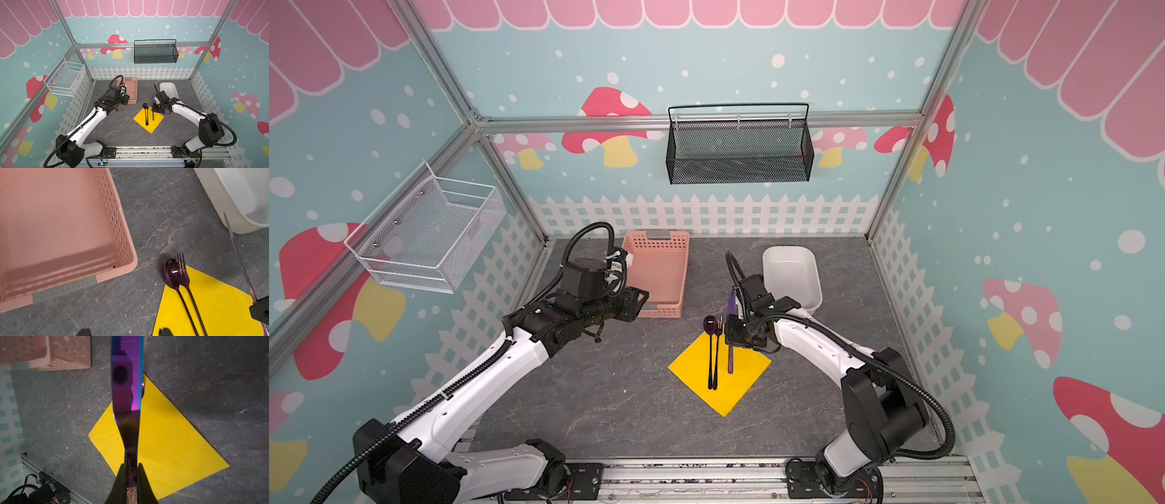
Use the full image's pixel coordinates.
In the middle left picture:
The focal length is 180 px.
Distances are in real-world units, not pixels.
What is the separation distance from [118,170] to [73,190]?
118 mm

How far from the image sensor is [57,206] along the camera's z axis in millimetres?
351

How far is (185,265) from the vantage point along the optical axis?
379 millimetres

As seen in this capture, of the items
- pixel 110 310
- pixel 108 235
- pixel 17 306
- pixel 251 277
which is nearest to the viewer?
pixel 17 306

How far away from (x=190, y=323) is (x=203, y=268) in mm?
107

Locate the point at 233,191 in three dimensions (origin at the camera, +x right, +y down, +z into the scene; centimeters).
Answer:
(25.5, -14.7, 47.8)

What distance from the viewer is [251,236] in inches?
17.54

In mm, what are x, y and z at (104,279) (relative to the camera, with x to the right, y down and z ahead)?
(-42, 34, 251)

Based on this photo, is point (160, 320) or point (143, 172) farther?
point (143, 172)

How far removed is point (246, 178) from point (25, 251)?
55.8 cm

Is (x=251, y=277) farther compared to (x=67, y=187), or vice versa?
(x=251, y=277)

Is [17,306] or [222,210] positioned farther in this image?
[222,210]

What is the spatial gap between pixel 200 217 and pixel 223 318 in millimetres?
202

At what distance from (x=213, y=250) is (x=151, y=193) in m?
0.180

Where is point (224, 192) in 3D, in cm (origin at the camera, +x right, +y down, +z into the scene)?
(19.0, -12.0, 39.2)

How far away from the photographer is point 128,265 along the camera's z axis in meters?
0.263

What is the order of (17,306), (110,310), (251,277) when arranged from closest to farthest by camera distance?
(17,306) < (110,310) < (251,277)

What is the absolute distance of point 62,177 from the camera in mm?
375

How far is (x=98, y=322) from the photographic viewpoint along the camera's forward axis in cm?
31.0

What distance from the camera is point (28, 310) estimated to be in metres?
0.291

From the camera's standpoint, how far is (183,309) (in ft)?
1.147

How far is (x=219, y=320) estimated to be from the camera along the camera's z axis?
0.359 meters

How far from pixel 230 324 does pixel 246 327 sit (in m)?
0.032
